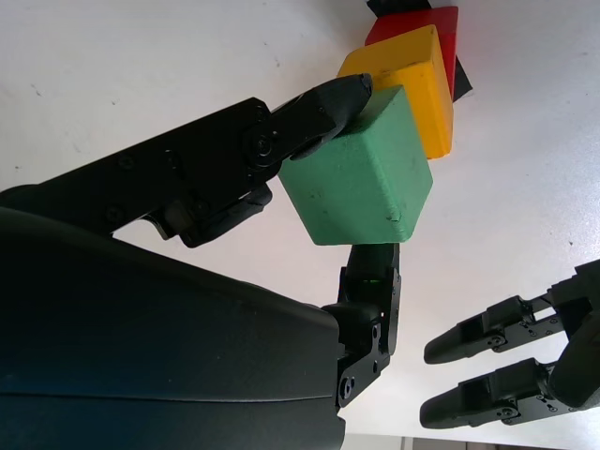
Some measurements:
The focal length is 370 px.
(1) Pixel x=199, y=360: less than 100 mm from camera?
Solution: Yes
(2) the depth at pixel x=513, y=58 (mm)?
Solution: Approx. 226 mm
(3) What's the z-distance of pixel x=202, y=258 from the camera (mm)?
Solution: Approx. 504 mm
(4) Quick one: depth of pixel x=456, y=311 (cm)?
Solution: Approx. 41.3 cm
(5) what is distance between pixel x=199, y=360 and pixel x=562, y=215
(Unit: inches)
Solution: Approx. 12.5 in
